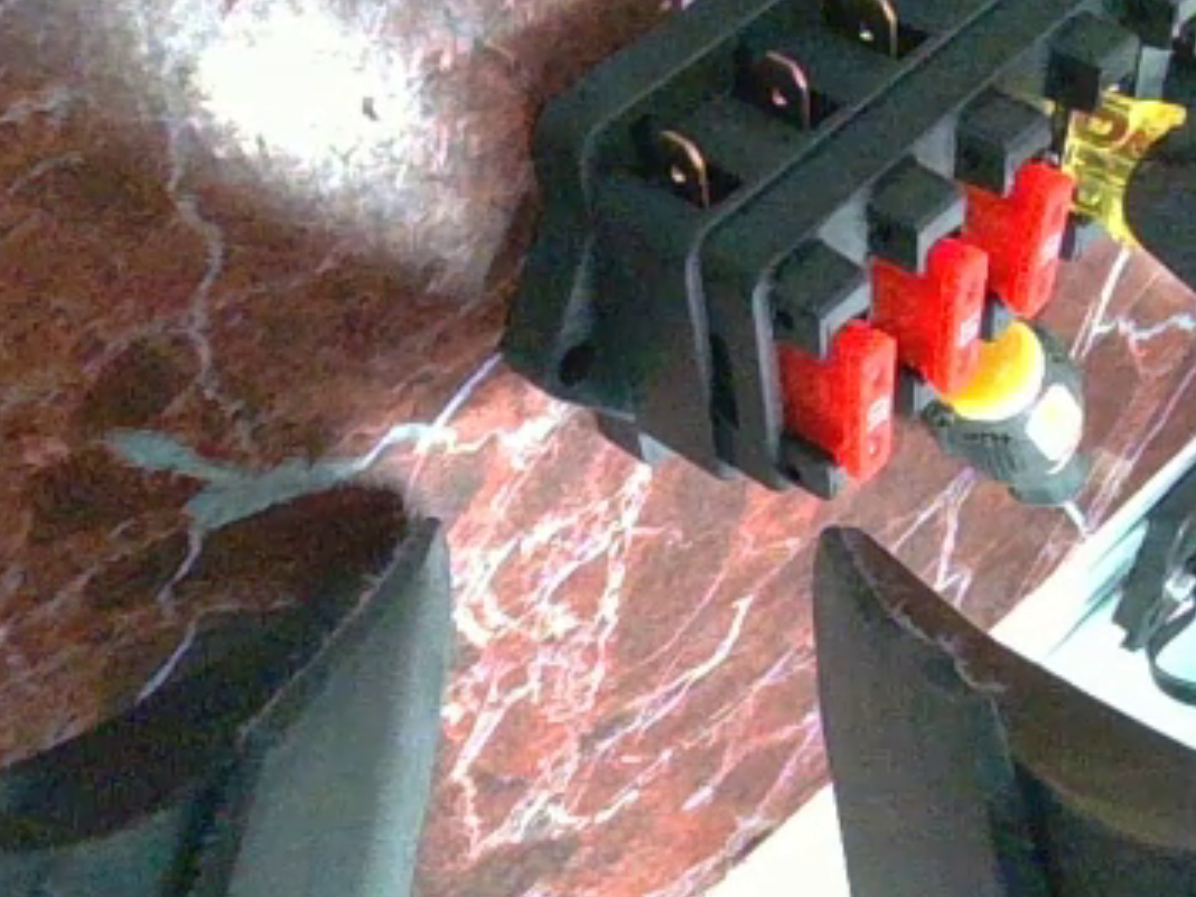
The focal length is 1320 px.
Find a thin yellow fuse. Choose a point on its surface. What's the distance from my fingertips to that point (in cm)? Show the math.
Where the fingertips would meet: pixel (581, 535), depth ≈ 15.0 cm
Thin yellow fuse: pixel (1106, 139), depth ≈ 14.6 cm
Ahead = object depth - fingertip depth = 14.6 - 15.0 = -0.4 cm
Right of the fingertips ≈ 5.9 cm
Down from the fingertips ≈ -4.4 cm
Distance = √(ahead² + right² + down²) = √((-0.4)² + 5.9² + (-4.4)²) = 7.4 cm
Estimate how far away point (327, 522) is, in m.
0.137
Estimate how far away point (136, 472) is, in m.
0.115
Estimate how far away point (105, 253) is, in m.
0.103
